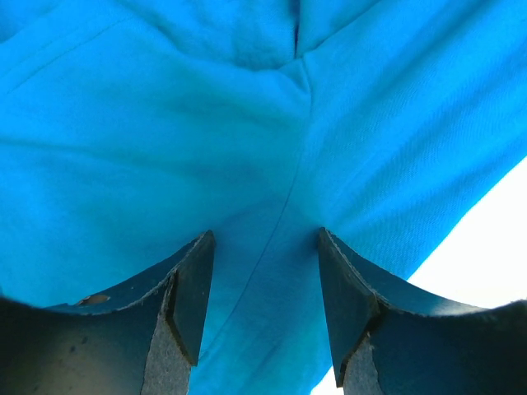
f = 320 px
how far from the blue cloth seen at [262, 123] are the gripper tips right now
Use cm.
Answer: 5.3
